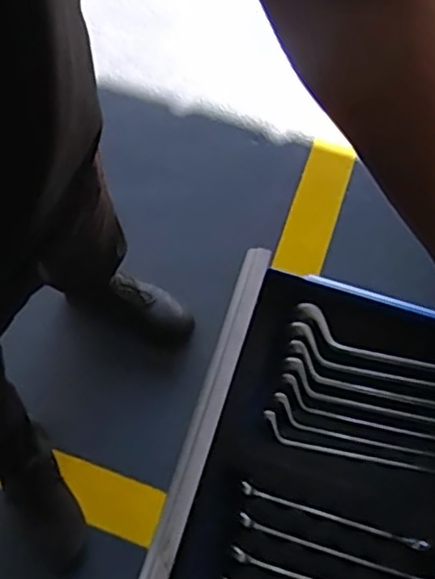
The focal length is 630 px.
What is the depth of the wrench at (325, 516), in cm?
47.8
